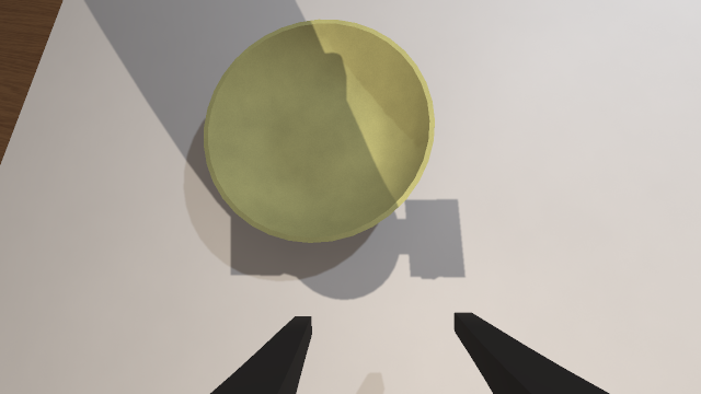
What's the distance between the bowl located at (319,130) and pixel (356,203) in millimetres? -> 60 millimetres
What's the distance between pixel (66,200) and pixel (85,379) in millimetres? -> 130 millimetres
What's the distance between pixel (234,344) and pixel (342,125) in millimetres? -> 165 millimetres
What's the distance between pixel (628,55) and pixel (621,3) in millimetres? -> 39 millimetres
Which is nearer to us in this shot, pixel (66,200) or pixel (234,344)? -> pixel (234,344)
